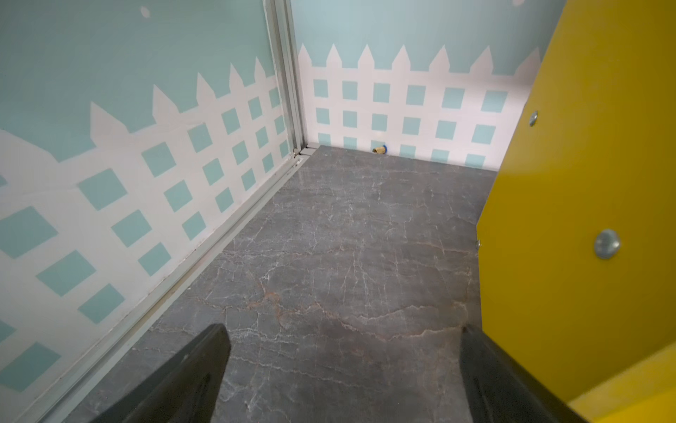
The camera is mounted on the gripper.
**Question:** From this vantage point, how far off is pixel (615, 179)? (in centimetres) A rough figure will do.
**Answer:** 9 cm.

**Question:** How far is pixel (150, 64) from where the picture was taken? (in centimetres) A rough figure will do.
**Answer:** 25 cm.

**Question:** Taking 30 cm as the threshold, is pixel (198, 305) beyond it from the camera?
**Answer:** No.

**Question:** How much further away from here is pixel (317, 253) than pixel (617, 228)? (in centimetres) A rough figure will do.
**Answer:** 18 cm.

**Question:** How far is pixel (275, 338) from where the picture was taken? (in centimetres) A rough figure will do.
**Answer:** 20 cm.

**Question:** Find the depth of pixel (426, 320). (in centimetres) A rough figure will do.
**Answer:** 21 cm.

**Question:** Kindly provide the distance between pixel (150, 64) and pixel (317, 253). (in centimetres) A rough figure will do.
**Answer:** 26 cm.

